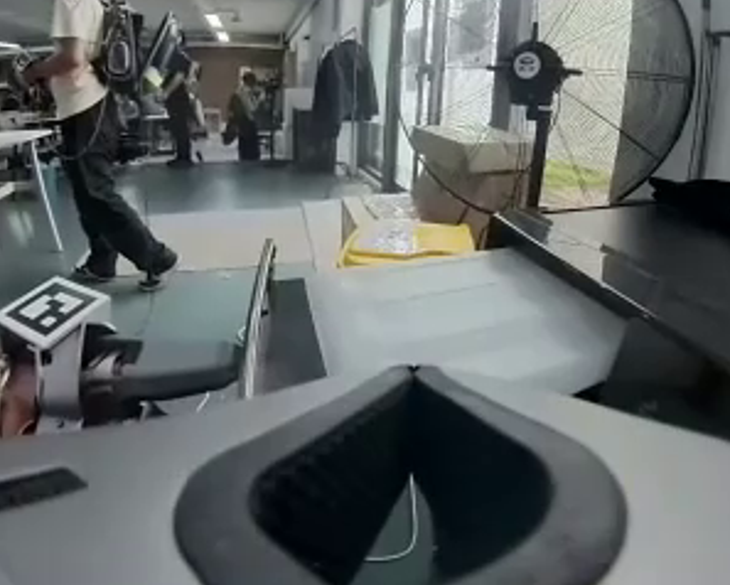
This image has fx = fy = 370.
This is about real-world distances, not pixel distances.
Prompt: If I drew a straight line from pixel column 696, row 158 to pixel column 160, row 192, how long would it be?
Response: Roughly 4.18 metres.

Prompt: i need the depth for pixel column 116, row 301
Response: About 1.83 metres.

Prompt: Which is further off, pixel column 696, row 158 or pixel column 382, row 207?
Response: Pixel column 382, row 207 lies farther out.

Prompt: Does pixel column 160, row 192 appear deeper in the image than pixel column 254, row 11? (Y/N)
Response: N

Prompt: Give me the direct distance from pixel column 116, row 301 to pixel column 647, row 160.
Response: They're about 2.33 metres apart.

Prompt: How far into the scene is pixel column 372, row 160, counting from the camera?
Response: About 4.09 metres.

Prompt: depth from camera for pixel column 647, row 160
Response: Approximately 0.75 metres.

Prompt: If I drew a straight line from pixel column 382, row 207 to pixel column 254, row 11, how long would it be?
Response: About 5.53 metres, straight-line.

